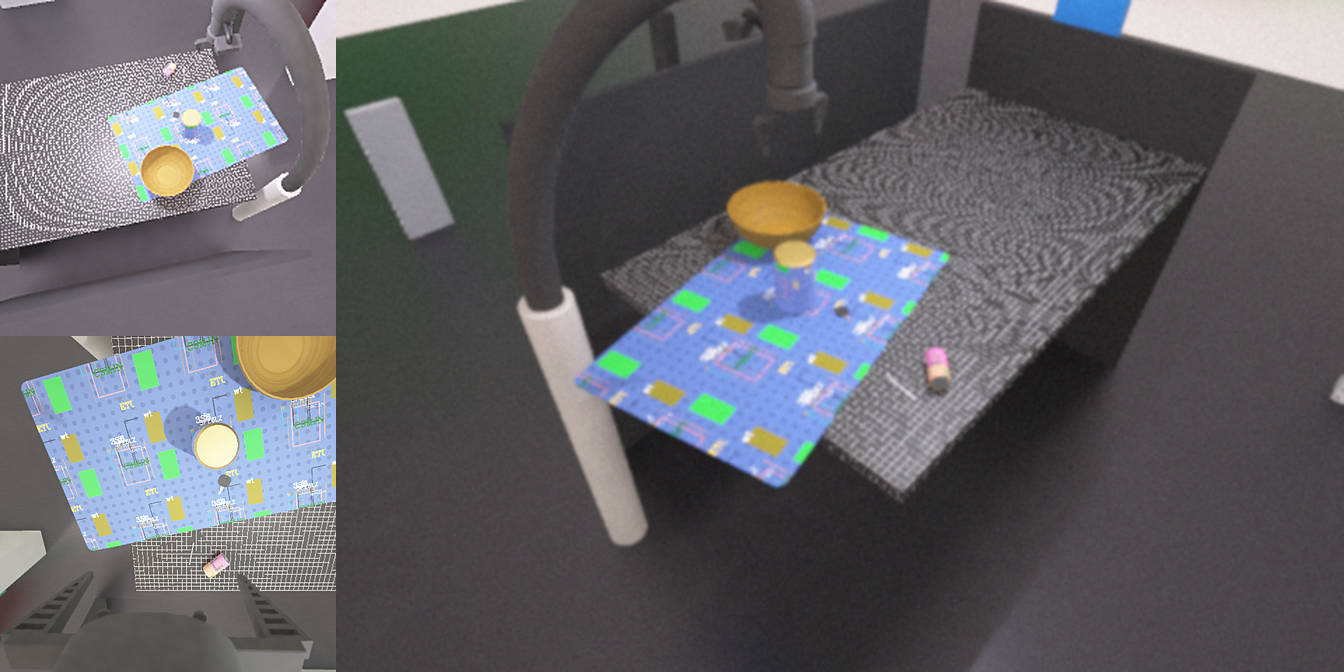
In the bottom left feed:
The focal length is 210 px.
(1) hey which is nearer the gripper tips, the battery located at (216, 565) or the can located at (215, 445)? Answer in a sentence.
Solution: Considering the battery located at (216, 565) and the can located at (215, 445), the one nearest the gripper tips turns out to be the can.
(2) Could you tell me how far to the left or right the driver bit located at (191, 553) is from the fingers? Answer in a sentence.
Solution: To line the gripper up with the driver bit located at (191, 553), it needs to move 3.4 cm to the right.
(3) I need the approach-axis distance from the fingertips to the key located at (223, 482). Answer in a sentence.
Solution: In the pointing direction, the distance still to close between the jaws and the key located at (223, 482) is 34.7 cm.
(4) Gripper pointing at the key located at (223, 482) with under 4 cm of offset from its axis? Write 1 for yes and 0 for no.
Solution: 0
